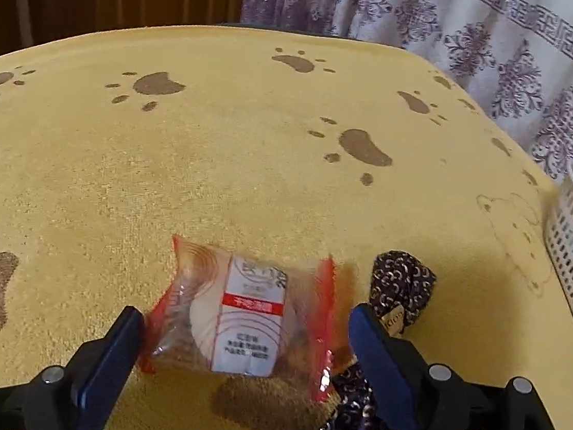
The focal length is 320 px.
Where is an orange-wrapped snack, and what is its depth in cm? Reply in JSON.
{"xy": [230, 313], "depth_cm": 10.3}
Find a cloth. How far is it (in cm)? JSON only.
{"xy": [24, 211], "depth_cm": 13.9}
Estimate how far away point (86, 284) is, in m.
0.12
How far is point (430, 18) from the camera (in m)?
0.46
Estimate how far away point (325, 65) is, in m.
0.30
